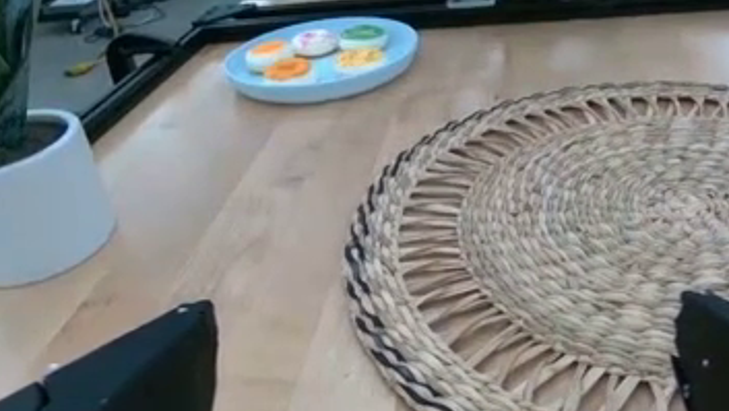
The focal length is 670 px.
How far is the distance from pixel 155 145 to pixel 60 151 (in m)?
0.16

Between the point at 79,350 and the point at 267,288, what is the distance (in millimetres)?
99

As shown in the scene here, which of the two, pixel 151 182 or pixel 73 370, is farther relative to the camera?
pixel 151 182

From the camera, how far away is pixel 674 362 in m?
0.26

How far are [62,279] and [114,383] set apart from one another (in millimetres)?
358

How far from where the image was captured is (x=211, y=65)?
2.314 feet

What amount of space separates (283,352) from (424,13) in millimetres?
487

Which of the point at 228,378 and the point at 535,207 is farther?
the point at 535,207

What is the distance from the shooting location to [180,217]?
443 mm

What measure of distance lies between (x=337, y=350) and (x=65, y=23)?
3720mm

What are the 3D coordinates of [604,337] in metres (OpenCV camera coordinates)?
(0.106, 0.058, 0.293)

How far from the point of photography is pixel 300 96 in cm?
57.1

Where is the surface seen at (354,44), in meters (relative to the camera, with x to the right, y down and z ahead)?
(-0.009, -0.152, 0.632)

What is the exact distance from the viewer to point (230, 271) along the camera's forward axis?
0.38 m

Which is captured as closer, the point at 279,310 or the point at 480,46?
the point at 279,310

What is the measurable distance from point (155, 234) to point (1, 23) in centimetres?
14.9

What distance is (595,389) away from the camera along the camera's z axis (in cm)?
27.1

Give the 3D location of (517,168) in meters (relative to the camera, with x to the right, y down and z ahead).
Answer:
(0.099, -0.024, 0.431)

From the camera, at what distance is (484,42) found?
653 mm

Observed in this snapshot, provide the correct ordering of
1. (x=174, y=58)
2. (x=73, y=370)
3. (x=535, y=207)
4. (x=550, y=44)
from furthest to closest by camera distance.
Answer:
(x=174, y=58) > (x=550, y=44) > (x=535, y=207) > (x=73, y=370)

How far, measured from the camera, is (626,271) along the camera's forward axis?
0.33 m

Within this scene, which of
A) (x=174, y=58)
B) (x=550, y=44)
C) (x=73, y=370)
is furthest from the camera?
(x=174, y=58)

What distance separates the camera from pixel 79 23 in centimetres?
347.4
